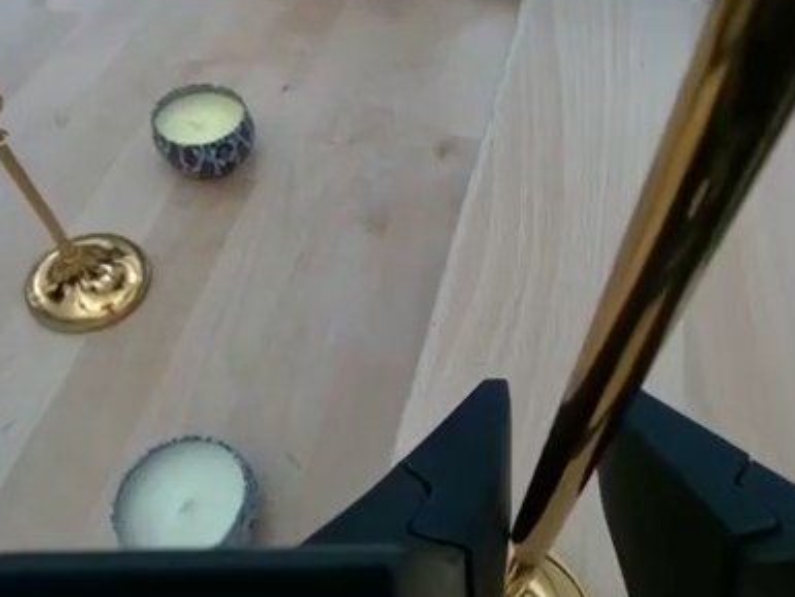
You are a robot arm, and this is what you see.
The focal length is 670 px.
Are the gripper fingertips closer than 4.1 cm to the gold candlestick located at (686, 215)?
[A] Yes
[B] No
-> B
